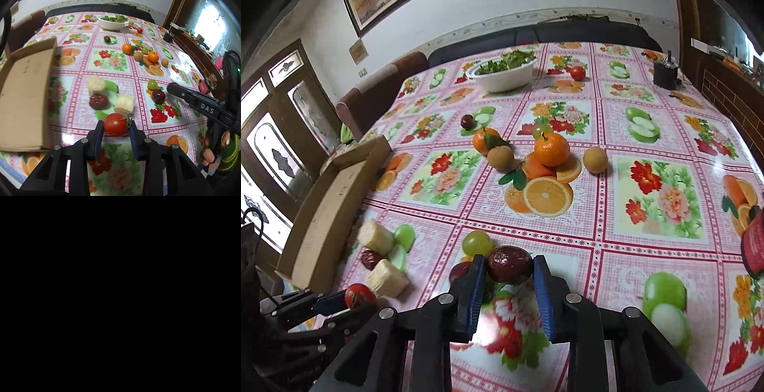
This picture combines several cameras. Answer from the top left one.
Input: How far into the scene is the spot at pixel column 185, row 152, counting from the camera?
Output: approx. 12.4 centimetres
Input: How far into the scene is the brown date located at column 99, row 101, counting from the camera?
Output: approx. 14.1 centimetres
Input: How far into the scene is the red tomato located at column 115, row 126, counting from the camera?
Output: approx. 10.1 centimetres
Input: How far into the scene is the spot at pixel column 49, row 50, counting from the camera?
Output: approx. 20.8 centimetres
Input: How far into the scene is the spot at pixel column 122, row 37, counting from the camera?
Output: approx. 31.2 centimetres
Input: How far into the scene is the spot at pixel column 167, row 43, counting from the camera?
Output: approx. 41.7 centimetres
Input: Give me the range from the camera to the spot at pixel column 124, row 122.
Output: approx. 10.5 centimetres
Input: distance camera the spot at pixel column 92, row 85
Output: approx. 13.9 centimetres
